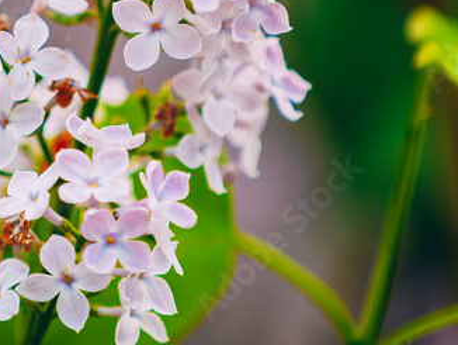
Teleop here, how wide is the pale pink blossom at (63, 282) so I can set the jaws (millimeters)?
About 17 millimeters.
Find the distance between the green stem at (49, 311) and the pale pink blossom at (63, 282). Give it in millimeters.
About 14 millimeters.
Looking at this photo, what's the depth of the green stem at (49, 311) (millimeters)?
About 331 millimeters.
